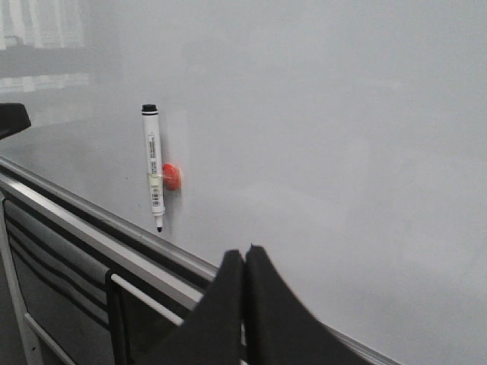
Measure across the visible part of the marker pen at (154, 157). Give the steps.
Physical size ~ 13.7 cm
Edges: (149, 104), (161, 231)
Size in pixels = sqrt((161 - 149)**2 + (231 - 104)**2) = 128 px
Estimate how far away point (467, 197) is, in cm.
22.3
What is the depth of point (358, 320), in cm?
29.3
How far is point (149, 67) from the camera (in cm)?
37.4
